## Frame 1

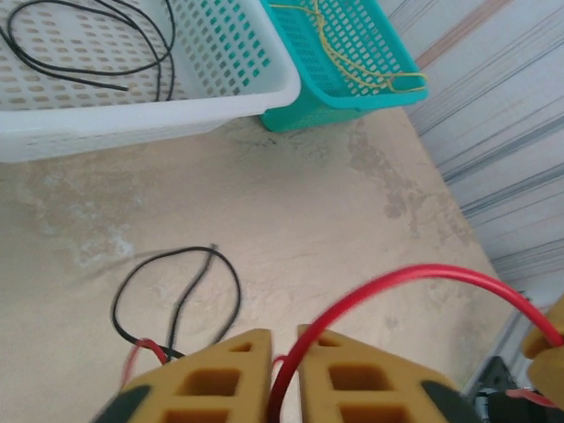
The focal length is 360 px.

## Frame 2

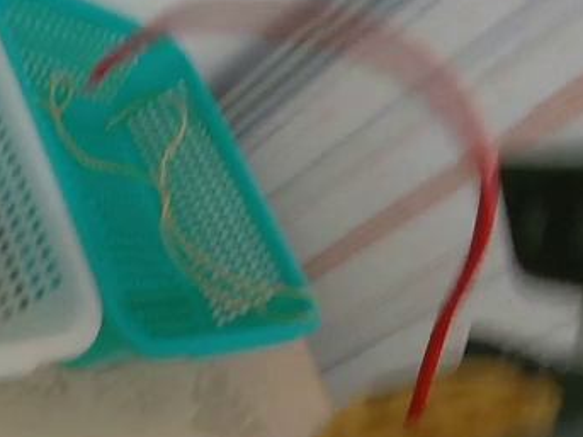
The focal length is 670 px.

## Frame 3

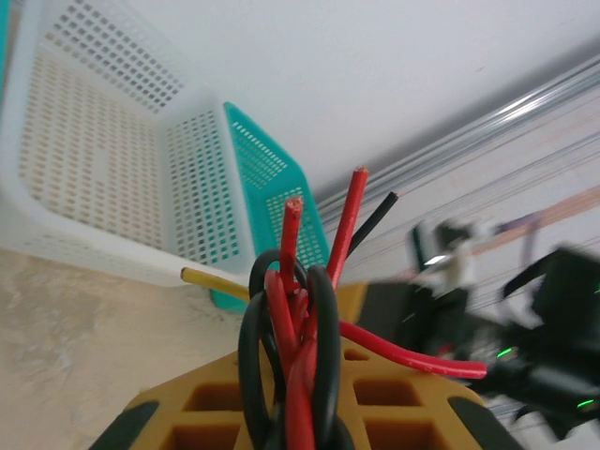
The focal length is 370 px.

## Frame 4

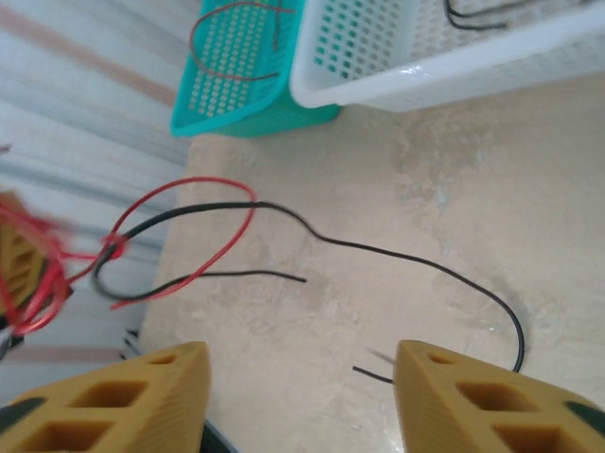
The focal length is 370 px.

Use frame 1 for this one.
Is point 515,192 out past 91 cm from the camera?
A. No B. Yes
A. No
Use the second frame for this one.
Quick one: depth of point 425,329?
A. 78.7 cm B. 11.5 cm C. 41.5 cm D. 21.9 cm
A. 78.7 cm
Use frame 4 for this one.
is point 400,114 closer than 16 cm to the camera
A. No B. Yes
A. No
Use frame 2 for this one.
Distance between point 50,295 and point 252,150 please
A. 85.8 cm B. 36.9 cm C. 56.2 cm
C. 56.2 cm
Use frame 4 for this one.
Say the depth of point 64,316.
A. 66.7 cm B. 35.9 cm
A. 66.7 cm
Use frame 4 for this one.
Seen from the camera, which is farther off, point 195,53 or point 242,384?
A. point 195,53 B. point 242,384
A. point 195,53
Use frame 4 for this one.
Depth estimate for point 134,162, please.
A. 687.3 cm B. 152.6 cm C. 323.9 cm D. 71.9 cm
D. 71.9 cm
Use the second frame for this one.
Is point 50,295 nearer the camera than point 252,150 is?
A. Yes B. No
A. Yes
